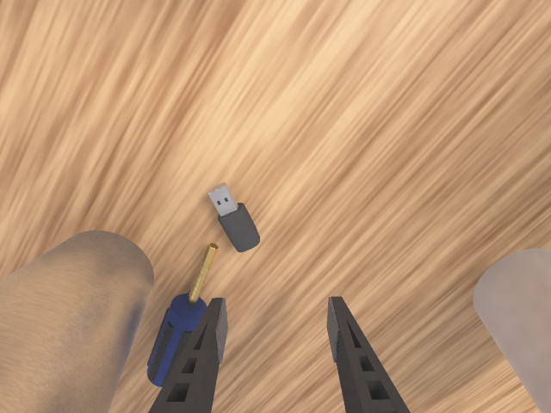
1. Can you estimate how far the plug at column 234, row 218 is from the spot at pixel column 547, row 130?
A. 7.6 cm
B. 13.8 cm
B.
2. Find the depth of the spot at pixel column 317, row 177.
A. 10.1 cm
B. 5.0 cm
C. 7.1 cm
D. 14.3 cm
D.
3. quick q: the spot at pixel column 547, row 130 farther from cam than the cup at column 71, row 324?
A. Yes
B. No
A.
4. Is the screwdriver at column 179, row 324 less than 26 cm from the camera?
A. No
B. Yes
B.
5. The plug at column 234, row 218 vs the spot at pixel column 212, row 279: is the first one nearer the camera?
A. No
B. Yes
B.
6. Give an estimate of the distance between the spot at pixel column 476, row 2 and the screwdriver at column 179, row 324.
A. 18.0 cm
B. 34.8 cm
A.
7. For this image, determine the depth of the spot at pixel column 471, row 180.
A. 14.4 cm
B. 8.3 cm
A.
